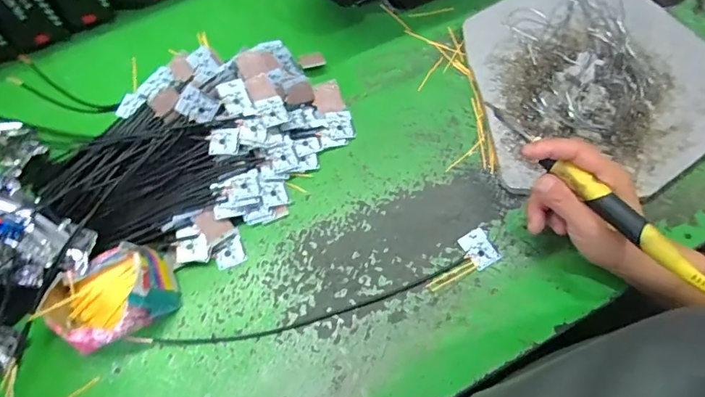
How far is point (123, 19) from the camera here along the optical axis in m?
0.55

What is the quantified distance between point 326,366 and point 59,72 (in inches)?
16.53

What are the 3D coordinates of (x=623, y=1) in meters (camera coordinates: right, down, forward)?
(0.306, -0.221, 0.516)

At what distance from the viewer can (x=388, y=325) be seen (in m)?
0.39

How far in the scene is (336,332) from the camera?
0.39 metres

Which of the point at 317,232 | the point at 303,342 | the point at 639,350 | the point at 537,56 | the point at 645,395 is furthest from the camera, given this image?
the point at 537,56

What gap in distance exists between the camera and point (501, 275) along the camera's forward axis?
0.41 meters

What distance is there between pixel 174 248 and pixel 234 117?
127mm

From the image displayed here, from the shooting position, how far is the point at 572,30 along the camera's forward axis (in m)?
0.50

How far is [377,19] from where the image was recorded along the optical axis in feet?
1.72

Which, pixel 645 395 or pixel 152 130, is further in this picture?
pixel 152 130

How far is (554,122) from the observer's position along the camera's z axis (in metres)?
0.45

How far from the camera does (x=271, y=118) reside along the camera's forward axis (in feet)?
1.44

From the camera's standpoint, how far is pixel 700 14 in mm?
523

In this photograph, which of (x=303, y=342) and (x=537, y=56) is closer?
(x=303, y=342)

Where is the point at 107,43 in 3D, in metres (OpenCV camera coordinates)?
(-0.275, -0.175, 0.535)

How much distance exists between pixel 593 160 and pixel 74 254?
0.41 m

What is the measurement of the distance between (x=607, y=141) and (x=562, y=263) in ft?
0.43

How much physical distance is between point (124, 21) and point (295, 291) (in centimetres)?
38.1

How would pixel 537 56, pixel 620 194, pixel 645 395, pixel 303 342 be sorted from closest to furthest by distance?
pixel 645 395
pixel 620 194
pixel 303 342
pixel 537 56

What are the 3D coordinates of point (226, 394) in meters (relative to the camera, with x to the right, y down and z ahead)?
(-0.097, 0.151, 0.375)

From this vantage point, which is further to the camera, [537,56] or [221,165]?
[537,56]

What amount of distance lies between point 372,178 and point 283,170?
0.08 metres
